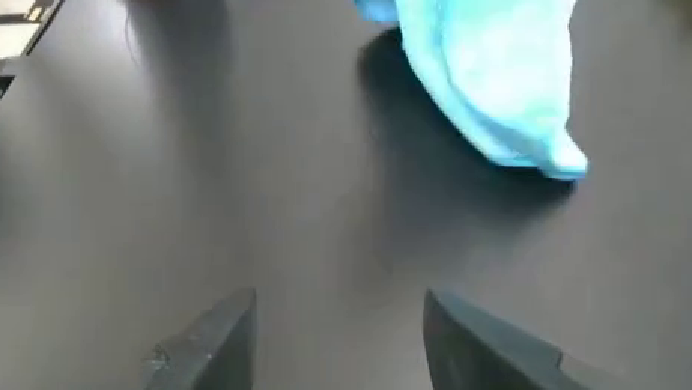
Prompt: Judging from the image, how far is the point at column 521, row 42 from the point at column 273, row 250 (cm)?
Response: Around 17.5 cm

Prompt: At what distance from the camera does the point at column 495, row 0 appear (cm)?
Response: Around 26.7 cm

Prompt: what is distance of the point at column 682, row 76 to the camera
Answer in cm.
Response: Around 34.0 cm

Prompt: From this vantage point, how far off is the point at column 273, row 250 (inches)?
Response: Around 11.1 in

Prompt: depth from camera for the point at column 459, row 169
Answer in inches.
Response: Around 12.1 in

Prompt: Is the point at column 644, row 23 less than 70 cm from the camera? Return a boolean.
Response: True

